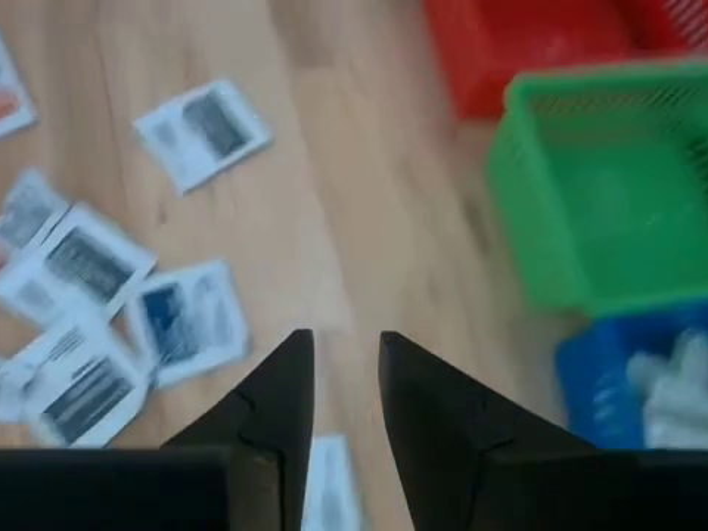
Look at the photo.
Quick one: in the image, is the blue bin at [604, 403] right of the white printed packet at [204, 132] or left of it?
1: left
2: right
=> 2
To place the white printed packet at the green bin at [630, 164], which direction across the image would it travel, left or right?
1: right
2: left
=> 1
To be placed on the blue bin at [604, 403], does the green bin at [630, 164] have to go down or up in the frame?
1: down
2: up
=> 1
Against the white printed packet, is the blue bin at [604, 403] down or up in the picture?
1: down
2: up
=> 1
